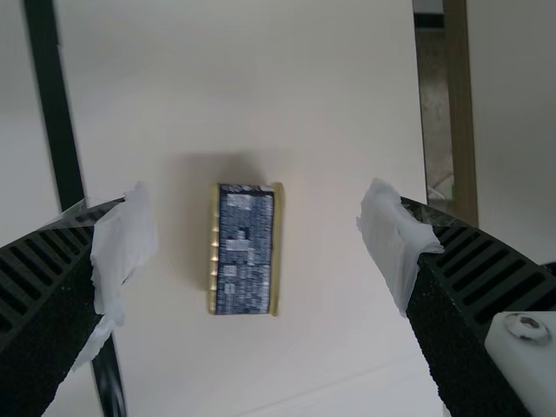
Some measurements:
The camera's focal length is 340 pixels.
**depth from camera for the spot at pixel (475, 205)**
Looks like 367 millimetres.

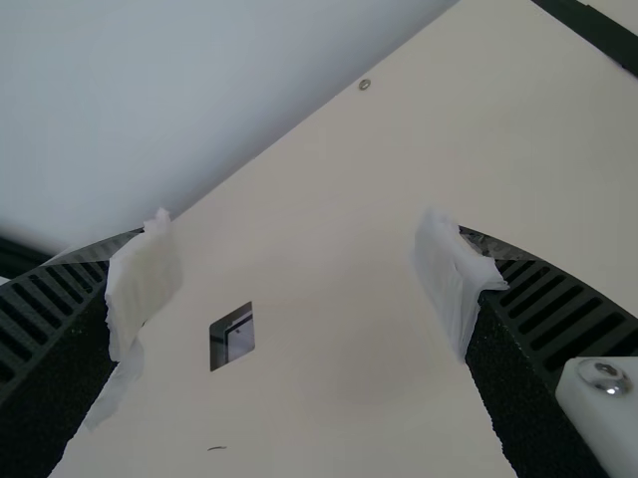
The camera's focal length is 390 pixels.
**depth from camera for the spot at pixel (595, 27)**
Looks like 287 millimetres.

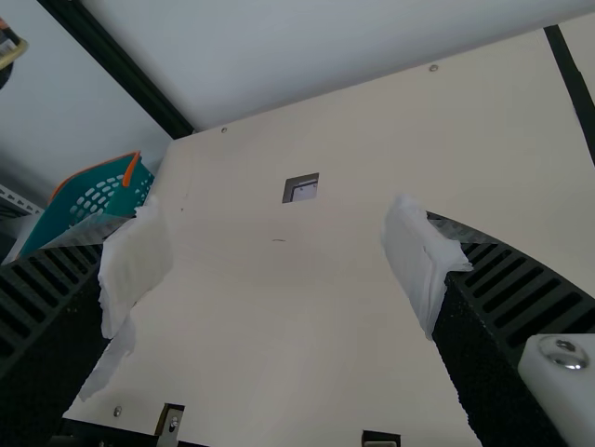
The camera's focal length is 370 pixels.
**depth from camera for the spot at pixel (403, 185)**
Looks like 510 millimetres.

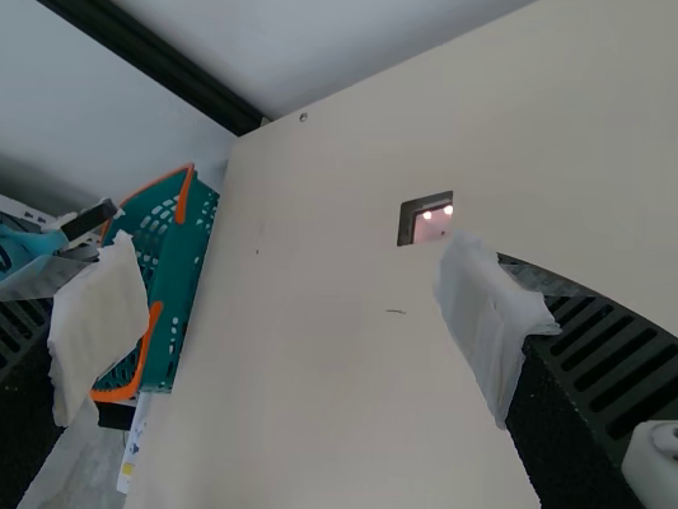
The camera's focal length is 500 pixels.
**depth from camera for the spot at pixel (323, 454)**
Looks like 485 millimetres.

